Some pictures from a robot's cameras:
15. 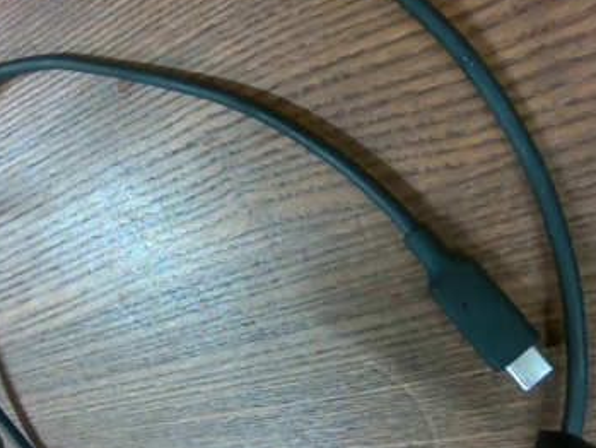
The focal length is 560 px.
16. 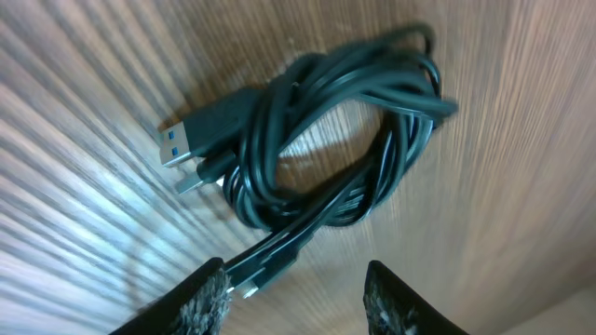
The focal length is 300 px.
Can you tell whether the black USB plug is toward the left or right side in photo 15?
Right
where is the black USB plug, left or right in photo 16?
Left
